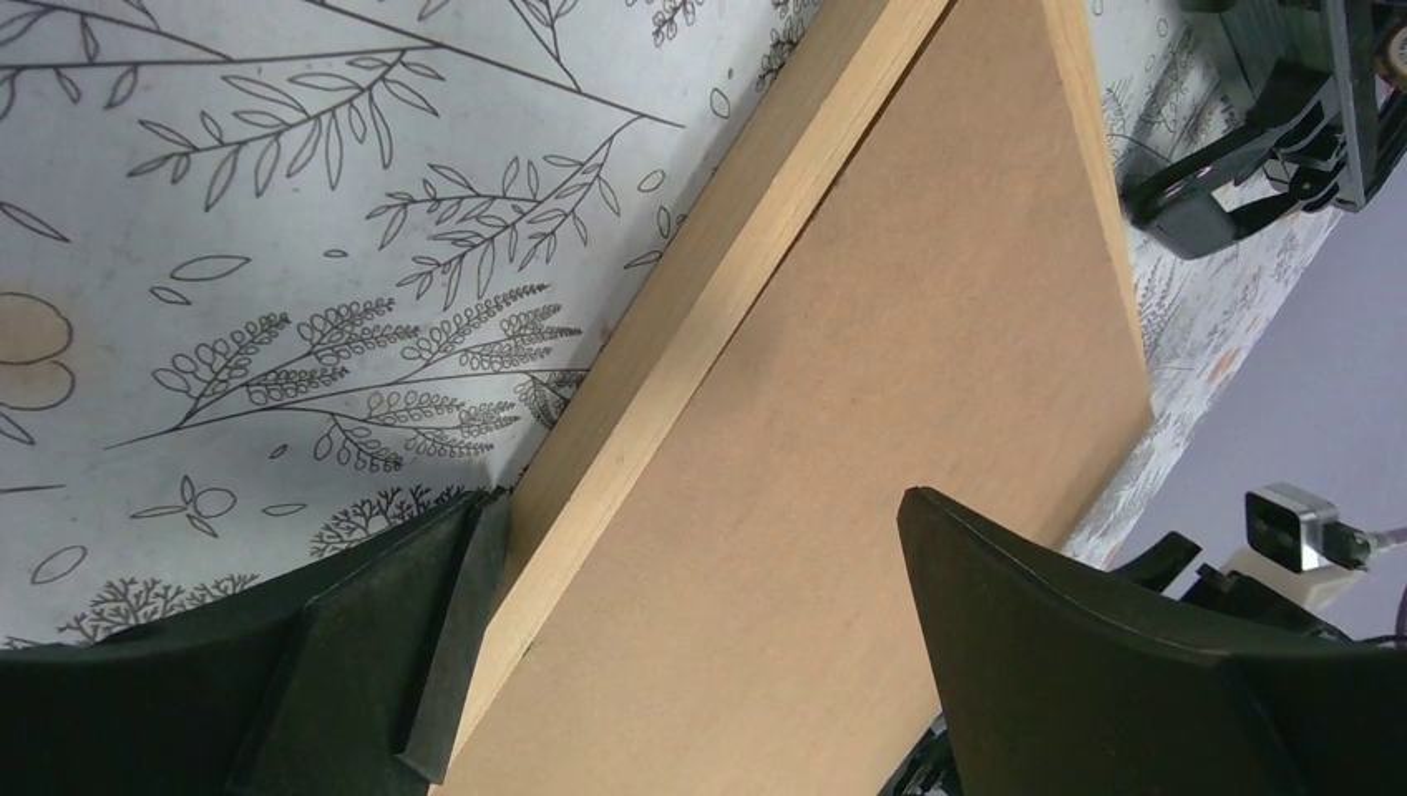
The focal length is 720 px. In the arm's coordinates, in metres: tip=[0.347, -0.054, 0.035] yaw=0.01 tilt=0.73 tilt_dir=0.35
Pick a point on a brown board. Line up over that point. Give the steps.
Brown board: pixel (929, 364)
Going straight down, the gripper lands at: (654, 460)
Offset right in the picture ≈ 0.105 m
Offset up in the picture ≈ -0.018 m (as if seen from straight overhead; perspective puts the point's pixel above the landing spot)
Picture right, in the arm's axes = (cos(yaw), sin(yaw)) = (cos(0.01), sin(0.01)) = (1.000, 0.010)
Picture up, in the arm's axes = (-sin(yaw), cos(yaw)) = (-0.010, 1.000)
Move = offset right × picture right + offset up × picture up = 0.105 × (1.000, 0.010) + (-0.018) × (-0.010, 1.000) = (0.105, -0.017) m
Goal = tip + move = (0.347, -0.054) + (0.105, -0.017) = (0.452, -0.071) m
Length of the move = √(0.105² + (-0.017)²) = 0.106 m
Already lined up (within 0.02 m)? 0.106 ≥ 0.02, so no
